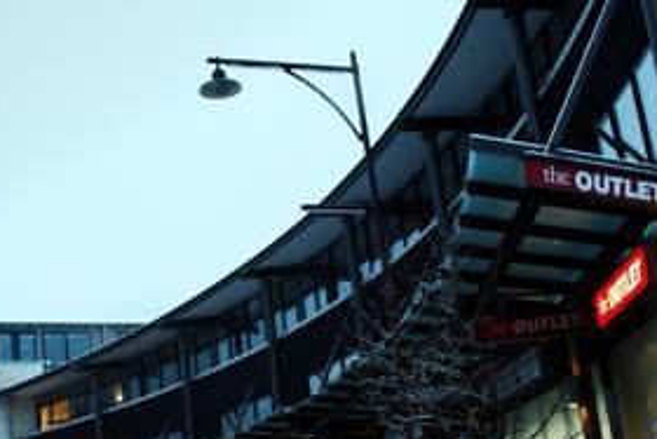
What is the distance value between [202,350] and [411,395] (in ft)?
81.4

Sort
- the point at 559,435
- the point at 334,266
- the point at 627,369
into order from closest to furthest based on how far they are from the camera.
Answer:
the point at 627,369 < the point at 559,435 < the point at 334,266

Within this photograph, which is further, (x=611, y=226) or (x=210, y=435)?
(x=210, y=435)

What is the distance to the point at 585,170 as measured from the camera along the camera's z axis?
1186cm

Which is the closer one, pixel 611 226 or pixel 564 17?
pixel 611 226

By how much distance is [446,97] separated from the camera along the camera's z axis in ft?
74.1

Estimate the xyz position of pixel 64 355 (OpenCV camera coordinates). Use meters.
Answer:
(-13.88, 7.16, 59.62)

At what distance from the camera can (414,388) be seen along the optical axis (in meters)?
16.2

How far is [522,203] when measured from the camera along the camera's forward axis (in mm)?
12733

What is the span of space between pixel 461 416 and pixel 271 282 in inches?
740

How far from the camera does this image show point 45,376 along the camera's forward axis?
48885 millimetres

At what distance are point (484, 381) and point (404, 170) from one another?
31.3 feet

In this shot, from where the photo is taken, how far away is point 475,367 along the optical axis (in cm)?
1696

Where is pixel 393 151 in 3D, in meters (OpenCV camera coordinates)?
(1.40, -1.47, 25.16)

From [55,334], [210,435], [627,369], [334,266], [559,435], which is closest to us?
[627,369]

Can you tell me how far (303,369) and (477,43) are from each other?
14610mm

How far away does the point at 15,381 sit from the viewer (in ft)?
178

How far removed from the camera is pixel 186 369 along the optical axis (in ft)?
131

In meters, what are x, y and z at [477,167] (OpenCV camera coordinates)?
(1.56, -0.54, 12.12)

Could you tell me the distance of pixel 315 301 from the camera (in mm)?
32733

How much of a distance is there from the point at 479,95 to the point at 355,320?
7.25 metres

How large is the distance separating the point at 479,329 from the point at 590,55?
382cm

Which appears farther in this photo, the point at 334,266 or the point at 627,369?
the point at 334,266
